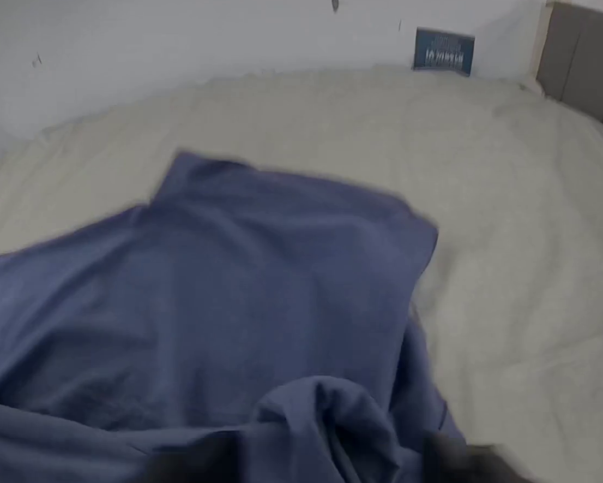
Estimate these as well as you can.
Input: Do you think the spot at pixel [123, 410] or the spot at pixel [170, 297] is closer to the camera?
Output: spot at pixel [123, 410]
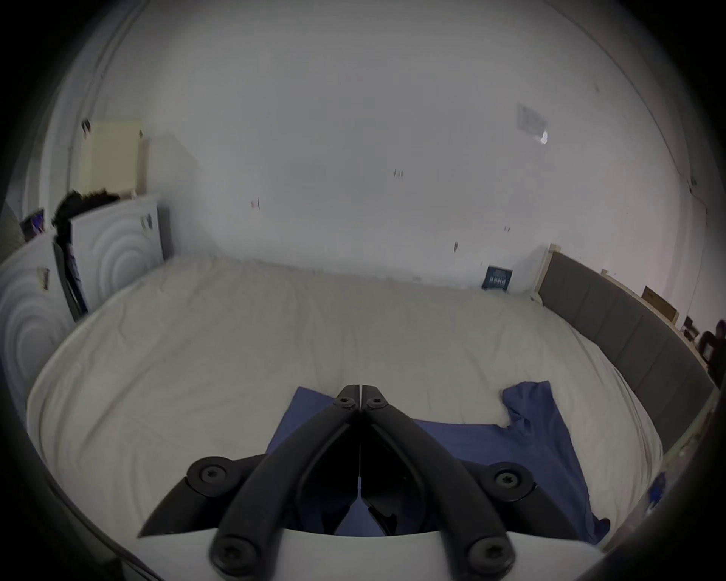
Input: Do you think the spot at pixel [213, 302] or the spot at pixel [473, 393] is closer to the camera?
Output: spot at pixel [473, 393]
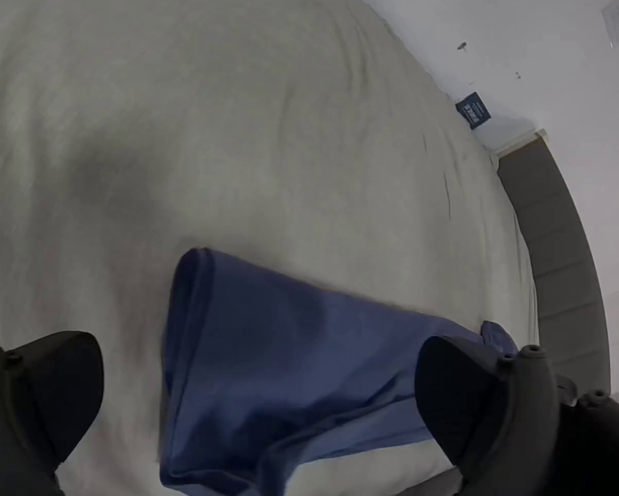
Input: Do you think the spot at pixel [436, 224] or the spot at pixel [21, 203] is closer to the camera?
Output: spot at pixel [21, 203]
